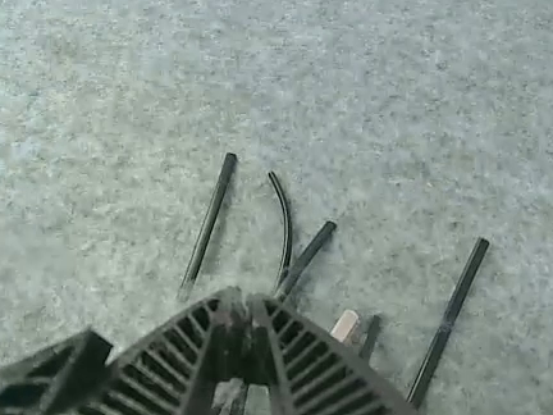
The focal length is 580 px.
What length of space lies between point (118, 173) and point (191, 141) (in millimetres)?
42

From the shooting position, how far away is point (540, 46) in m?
0.303

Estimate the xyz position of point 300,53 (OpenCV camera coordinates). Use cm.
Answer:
(1.4, -8.8, 33.2)

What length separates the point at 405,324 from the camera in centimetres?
24.3

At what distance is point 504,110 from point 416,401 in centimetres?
15.0

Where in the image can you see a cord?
(205, 228)

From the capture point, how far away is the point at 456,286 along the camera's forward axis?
0.248 m

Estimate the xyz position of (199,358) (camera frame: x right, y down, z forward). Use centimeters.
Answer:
(-1.4, 2.7, 10.4)

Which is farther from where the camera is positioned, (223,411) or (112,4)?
(112,4)

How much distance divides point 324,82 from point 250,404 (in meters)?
0.174

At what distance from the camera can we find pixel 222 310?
0.387ft

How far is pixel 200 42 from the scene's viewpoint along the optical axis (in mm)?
350

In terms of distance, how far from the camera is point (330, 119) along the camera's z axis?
0.996 feet

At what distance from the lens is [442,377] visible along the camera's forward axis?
0.757ft

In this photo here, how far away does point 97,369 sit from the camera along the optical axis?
0.094 m

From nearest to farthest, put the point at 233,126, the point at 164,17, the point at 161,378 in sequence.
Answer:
1. the point at 161,378
2. the point at 233,126
3. the point at 164,17

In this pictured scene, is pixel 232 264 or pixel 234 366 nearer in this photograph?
pixel 234 366

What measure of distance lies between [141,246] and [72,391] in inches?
7.80
